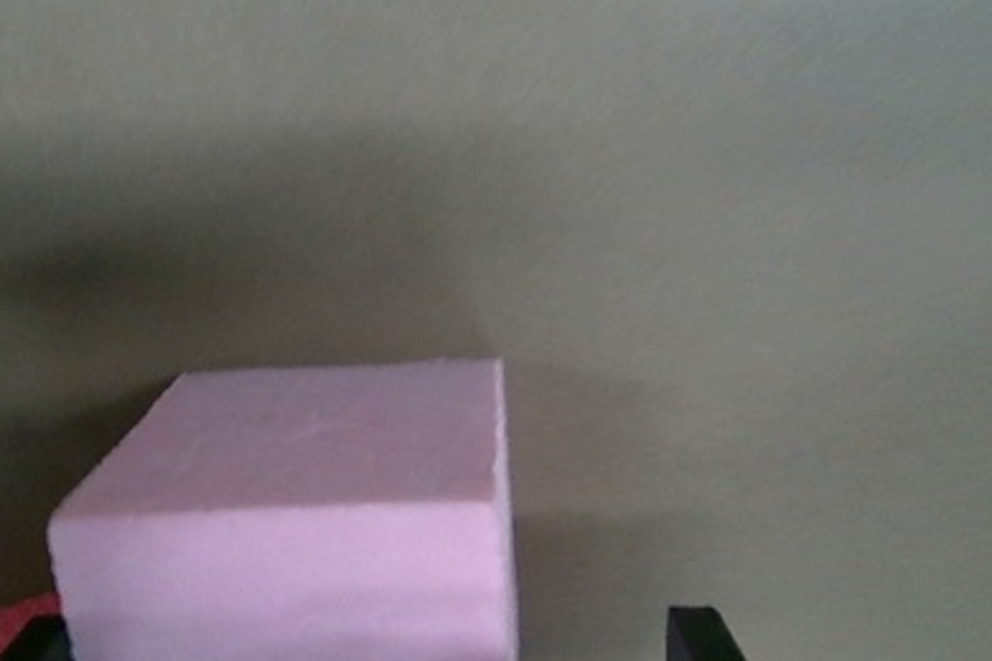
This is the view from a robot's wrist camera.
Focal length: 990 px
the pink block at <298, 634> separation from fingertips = 3.8 cm
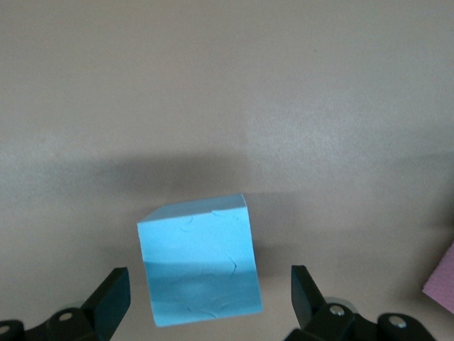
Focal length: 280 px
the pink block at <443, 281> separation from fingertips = 16.9 cm
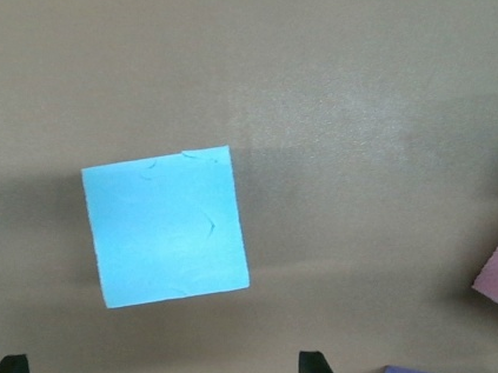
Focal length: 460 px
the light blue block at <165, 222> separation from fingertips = 5.5 cm
